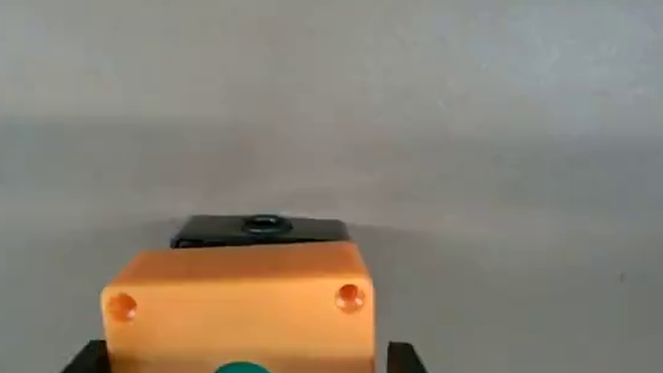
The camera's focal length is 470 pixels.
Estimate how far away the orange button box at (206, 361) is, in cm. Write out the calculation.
Real size ≈ 7.3 cm
Opposite edges: (112, 363), (373, 360)
Size in the image = √((373 − 112)² + (363 − 360)²) = 261 px
Distance = focal length × real size / size in the image = 470 × 7.3 / 261 = 13.1 cm
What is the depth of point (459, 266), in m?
0.209
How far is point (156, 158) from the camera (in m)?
0.203
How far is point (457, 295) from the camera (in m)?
0.211
